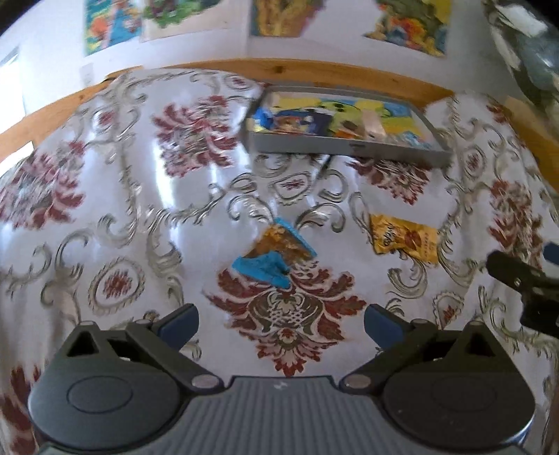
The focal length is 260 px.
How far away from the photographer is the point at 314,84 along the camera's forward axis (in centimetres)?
53.8

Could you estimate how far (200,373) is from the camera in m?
0.062

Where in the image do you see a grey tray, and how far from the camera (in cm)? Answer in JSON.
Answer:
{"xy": [349, 148], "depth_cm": 39.4}

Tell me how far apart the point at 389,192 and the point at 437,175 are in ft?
0.381

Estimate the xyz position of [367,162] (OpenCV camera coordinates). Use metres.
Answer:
(0.143, -0.134, 0.403)

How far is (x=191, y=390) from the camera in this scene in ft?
0.180

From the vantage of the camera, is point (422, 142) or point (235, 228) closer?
point (235, 228)

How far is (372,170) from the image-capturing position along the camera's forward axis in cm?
38.8

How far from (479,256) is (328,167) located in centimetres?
26.9

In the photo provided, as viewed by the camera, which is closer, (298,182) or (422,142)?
(298,182)

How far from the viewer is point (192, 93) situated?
0.411 metres

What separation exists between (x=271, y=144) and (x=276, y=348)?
1.049 feet

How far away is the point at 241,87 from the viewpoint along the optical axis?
0.462m

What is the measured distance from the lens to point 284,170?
0.415 m

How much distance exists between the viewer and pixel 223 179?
385 millimetres

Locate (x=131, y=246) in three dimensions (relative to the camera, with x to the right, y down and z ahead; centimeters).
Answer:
(-18.9, 0.5, 28.8)

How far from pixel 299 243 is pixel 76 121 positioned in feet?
1.455

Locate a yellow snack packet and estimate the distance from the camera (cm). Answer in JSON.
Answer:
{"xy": [403, 238], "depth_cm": 32.9}

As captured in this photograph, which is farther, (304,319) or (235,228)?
(235,228)
